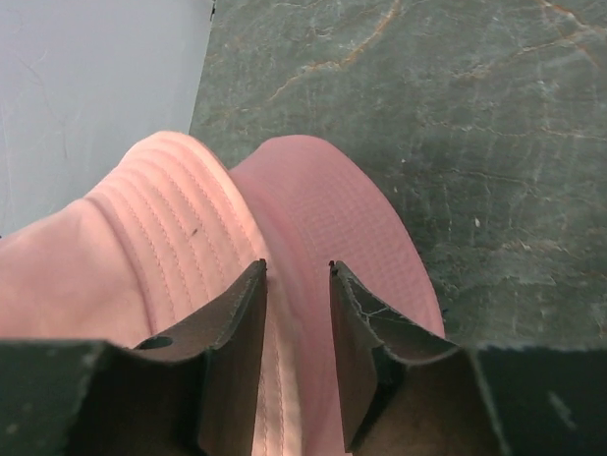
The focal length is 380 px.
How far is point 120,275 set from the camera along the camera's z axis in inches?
6.44

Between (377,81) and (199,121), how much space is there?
12.60 inches

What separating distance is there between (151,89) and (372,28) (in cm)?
40.8

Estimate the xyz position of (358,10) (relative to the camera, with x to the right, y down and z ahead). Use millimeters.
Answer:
(52, -206, 361)

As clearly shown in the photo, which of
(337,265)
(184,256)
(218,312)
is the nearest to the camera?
(218,312)

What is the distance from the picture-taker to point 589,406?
3.1cm

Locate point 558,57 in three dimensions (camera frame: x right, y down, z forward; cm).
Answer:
(16.0, -10.7, 23.9)

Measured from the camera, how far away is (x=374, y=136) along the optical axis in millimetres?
337

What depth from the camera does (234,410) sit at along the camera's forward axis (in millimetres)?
76

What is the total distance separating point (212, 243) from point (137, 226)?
37mm

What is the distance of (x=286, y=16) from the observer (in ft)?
1.448

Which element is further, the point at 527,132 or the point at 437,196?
the point at 437,196

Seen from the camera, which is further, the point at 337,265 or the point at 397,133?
the point at 397,133

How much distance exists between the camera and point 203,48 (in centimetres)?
64.7

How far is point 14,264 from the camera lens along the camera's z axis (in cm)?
15.6

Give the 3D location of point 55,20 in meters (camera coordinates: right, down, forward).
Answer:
(-0.332, -0.278, 0.509)

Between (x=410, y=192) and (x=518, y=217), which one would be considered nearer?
(x=518, y=217)

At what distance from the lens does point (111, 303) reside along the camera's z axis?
0.530 ft

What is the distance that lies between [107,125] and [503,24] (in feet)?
1.786

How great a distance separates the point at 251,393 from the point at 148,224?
9.6cm

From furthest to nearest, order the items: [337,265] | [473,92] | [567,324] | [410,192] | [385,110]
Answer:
[385,110] > [410,192] > [473,92] > [567,324] > [337,265]

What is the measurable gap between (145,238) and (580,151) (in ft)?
0.809

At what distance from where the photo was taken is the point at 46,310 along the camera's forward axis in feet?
0.507
